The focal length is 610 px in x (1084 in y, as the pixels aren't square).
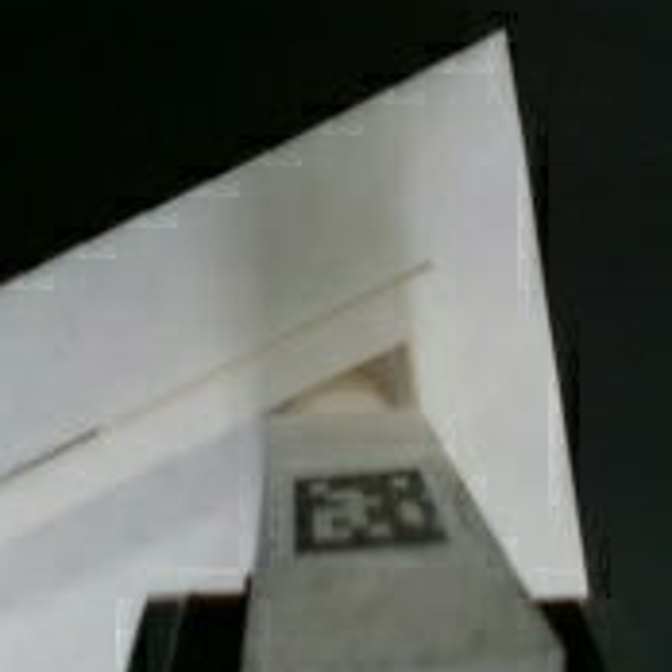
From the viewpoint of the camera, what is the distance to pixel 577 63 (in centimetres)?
14.5

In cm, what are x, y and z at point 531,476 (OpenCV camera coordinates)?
(4.0, 1.6, 12.5)

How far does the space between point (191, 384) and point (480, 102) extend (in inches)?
2.58

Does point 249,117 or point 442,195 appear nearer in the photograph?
point 442,195

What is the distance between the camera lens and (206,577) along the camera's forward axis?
0.503 feet

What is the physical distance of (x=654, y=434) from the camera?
153 millimetres

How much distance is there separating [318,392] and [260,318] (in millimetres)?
17

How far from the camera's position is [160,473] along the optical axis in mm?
151

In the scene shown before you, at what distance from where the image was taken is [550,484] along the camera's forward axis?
125mm

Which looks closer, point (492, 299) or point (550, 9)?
point (492, 299)

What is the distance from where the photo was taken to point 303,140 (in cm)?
12.0

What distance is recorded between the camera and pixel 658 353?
0.151 meters

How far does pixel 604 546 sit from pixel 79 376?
126mm

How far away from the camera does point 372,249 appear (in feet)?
0.397

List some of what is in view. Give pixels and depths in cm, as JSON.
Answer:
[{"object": "black table", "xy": [635, 121], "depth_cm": 14.6}]

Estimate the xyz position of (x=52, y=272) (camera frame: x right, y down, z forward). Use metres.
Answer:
(-0.056, -0.007, 0.121)
